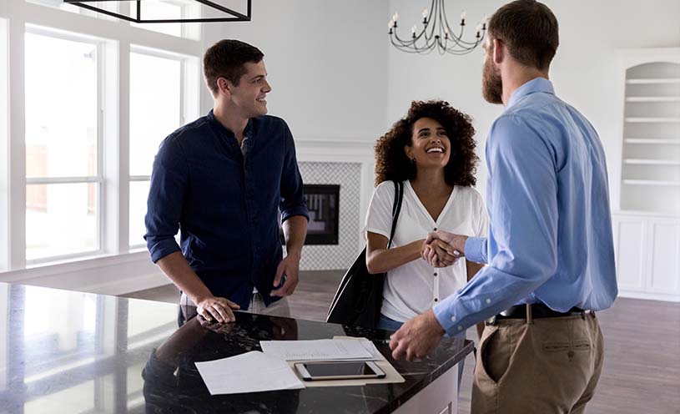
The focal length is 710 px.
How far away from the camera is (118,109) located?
21.2ft

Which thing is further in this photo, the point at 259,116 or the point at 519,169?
the point at 259,116

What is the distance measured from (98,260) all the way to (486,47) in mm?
5306

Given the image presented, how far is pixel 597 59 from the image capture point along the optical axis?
24.0 feet

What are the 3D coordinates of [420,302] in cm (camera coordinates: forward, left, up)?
(242, -27, -32)

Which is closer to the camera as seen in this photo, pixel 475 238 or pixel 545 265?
pixel 545 265

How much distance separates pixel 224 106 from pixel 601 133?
5.80m

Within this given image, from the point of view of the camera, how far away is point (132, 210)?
6.94 m

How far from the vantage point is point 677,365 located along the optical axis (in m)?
4.68

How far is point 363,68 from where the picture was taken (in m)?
8.25

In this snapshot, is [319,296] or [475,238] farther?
[319,296]

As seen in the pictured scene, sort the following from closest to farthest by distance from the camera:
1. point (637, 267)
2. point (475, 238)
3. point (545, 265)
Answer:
1. point (545, 265)
2. point (475, 238)
3. point (637, 267)

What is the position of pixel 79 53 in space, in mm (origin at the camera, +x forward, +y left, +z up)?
(6281, 2289, 1353)

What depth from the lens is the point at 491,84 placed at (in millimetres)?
1732

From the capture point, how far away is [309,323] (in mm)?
1978

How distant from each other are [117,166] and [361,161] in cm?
289

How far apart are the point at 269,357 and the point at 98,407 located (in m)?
0.41

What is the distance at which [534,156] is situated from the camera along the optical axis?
4.79ft

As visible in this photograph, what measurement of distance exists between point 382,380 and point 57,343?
2.72ft

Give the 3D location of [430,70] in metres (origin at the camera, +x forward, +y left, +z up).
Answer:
(8.18, -1.04, 1.56)

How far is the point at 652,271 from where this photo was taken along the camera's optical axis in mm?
6883

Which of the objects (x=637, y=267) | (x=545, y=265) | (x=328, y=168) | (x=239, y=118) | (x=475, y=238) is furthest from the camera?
(x=328, y=168)

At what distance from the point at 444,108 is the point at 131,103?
15.8ft
